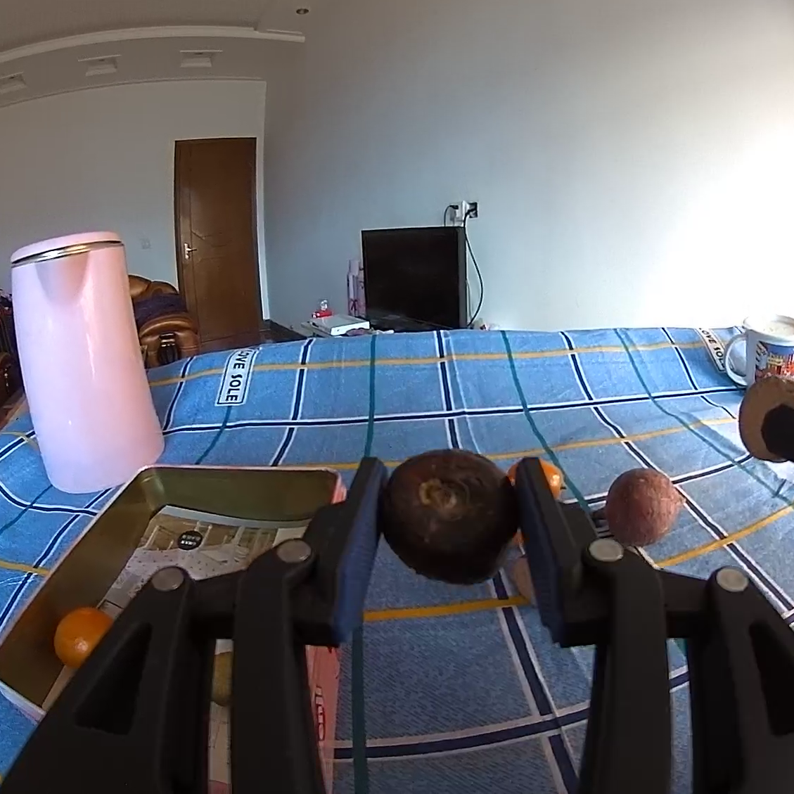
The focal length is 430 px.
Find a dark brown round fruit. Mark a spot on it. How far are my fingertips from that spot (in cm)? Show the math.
Where the fingertips would meet: at (449, 473), depth ≈ 13.1 cm
Dark brown round fruit: at (448, 506), depth ≈ 10.4 cm
Forward = object depth - fingertip depth = 10.4 - 13.1 = -2.7 cm
Right of the fingertips ≈ 0.0 cm
Down from the fingertips ≈ 0.2 cm
Straight-line distance = √(forward² + right² + down²) = √((-2.7)² + 0.0² + 0.2²) = 2.7 cm
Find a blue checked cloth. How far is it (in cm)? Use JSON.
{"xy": [460, 697], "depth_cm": 14.4}
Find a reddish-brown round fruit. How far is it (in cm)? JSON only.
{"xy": [643, 503], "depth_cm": 22.3}
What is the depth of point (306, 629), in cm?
6.2
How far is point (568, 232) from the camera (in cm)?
148.2
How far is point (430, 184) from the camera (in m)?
1.997
